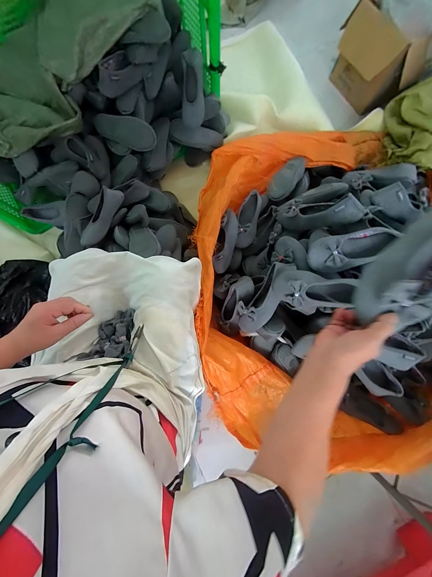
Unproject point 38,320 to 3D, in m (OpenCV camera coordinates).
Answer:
(-0.296, 0.054, 0.344)

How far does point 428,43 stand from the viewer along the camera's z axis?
801mm

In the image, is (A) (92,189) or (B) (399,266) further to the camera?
(A) (92,189)

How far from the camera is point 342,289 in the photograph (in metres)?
0.502

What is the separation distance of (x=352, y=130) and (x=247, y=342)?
109.3cm

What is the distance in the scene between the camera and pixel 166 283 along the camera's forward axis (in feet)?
1.506

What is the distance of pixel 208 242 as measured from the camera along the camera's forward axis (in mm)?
645

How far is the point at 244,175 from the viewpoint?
34.76 inches

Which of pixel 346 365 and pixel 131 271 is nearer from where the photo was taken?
pixel 346 365

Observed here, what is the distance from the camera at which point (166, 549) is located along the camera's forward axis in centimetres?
14.7

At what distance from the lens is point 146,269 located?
0.487m

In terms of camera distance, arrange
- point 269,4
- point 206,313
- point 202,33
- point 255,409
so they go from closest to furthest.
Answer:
point 206,313 < point 255,409 < point 202,33 < point 269,4

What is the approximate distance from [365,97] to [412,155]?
0.485m

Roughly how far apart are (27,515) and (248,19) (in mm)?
1885

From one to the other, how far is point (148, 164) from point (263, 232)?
1.792 feet

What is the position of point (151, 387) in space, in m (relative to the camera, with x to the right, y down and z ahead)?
(-0.114, 0.174, 0.365)

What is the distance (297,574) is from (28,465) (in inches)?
47.10

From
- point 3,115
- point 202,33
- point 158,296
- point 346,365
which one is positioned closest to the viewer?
point 346,365

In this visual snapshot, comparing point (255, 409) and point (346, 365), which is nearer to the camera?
point (346, 365)

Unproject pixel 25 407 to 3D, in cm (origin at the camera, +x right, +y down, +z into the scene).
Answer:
(-19.6, 12.2, 21.3)

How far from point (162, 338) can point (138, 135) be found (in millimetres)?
787

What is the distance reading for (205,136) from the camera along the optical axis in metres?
0.896

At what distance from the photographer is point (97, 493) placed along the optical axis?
16.0 centimetres
